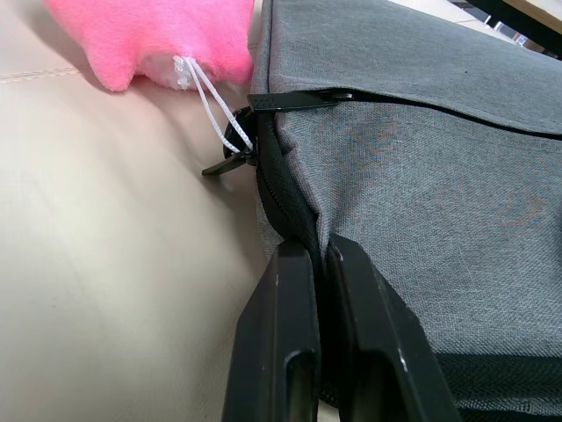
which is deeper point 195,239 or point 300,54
Point 300,54, by depth.
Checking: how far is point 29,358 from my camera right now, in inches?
3.4 in from the camera.
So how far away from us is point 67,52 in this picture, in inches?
6.7 in, roughly.
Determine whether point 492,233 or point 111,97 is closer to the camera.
Point 492,233 is nearer the lens.
